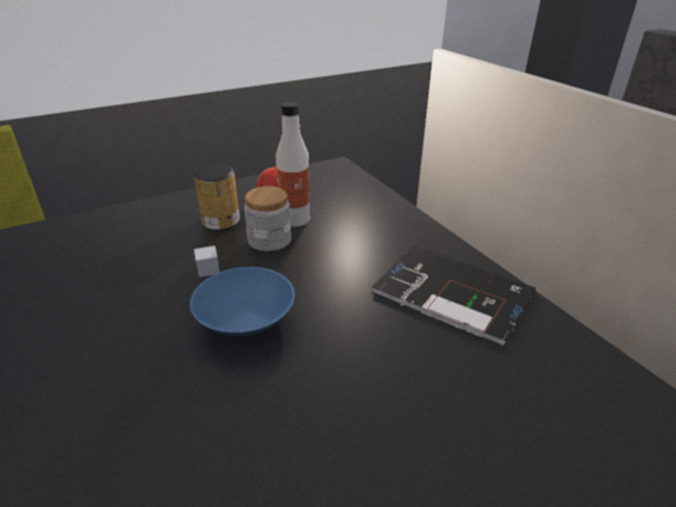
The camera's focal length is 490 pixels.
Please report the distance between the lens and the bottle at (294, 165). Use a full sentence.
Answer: The depth of the bottle at (294, 165) is 0.892 m.
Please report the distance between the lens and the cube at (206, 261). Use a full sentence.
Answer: The depth of the cube at (206, 261) is 0.809 m.
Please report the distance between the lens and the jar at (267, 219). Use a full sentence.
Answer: The depth of the jar at (267, 219) is 0.843 m.
